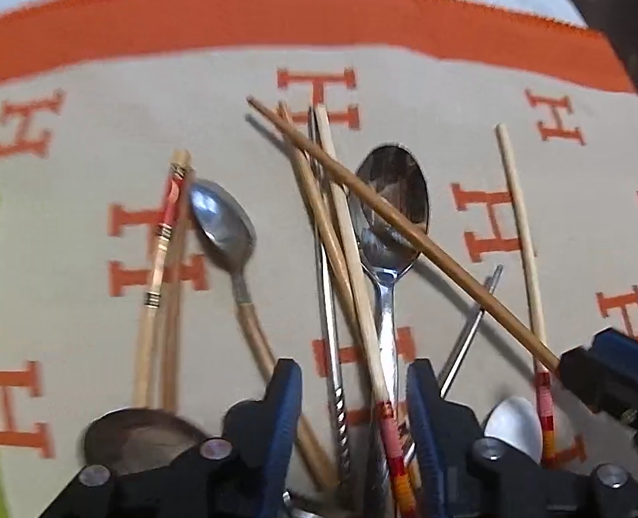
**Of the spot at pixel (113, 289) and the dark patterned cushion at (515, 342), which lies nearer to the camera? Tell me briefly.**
I don't see a dark patterned cushion.

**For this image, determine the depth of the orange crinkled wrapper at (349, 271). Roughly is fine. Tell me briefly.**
I don't see the orange crinkled wrapper anywhere in the frame.

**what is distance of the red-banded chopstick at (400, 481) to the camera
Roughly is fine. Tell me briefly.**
0.14m or so.

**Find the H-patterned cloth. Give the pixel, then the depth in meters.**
(63, 252), 0.17m

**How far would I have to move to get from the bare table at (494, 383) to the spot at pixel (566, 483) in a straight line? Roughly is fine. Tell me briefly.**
I don't see the bare table anywhere in the frame.

